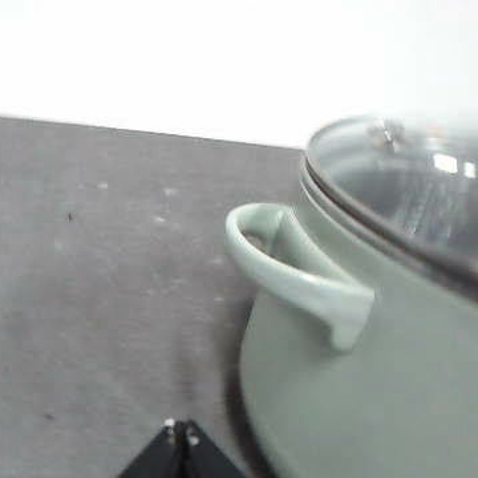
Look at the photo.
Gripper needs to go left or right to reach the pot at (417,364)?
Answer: Right
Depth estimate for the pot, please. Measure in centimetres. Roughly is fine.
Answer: Approximately 20cm
